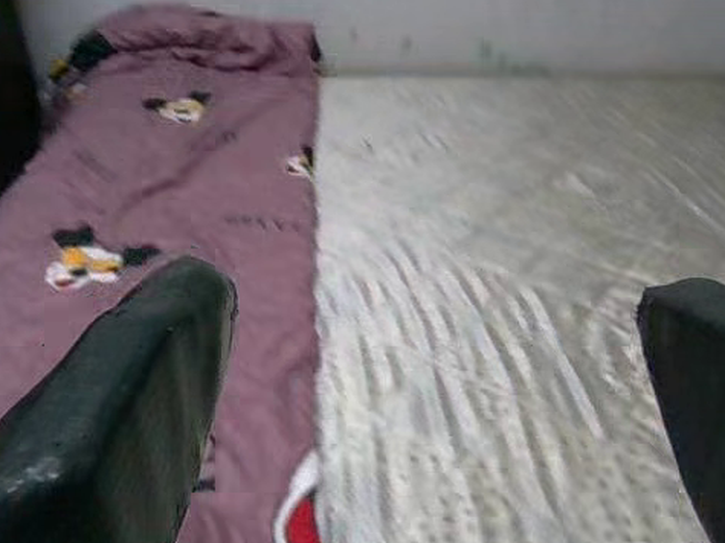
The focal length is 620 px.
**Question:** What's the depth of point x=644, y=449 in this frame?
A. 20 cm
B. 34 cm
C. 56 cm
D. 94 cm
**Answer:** C

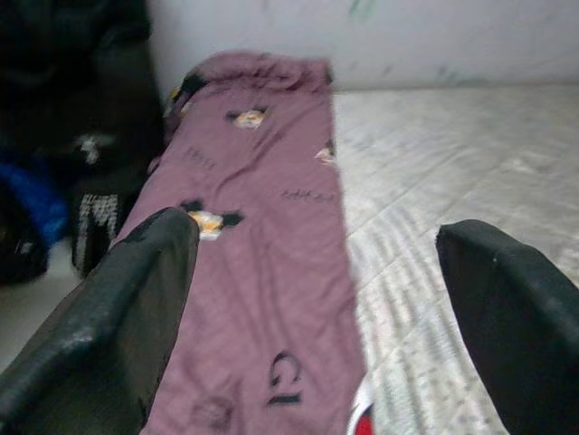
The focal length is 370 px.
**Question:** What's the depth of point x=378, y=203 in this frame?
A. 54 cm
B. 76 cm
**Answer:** B

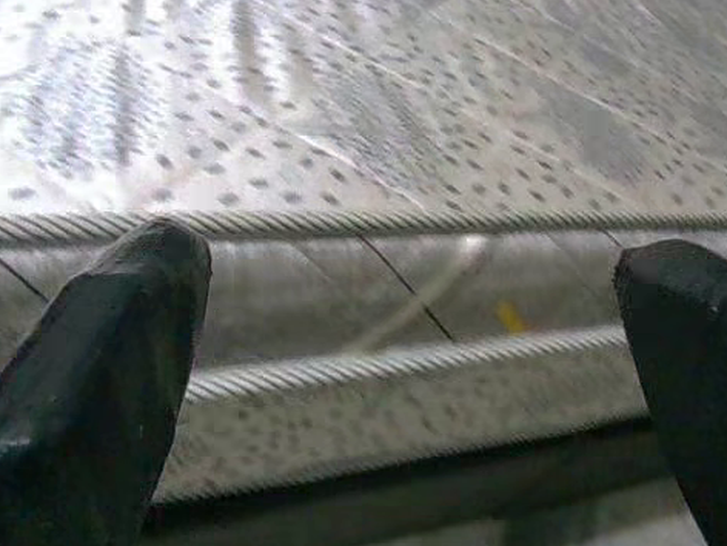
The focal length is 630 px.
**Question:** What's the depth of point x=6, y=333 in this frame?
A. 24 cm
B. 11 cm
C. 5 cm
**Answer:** A

